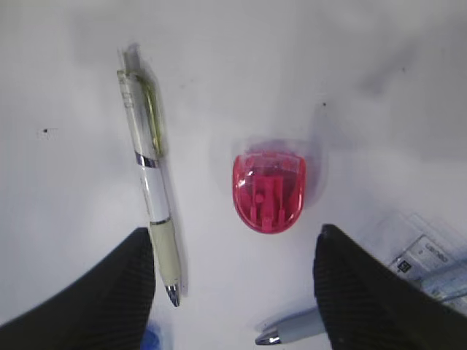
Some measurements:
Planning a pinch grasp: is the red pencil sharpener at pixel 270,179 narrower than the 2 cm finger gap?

no

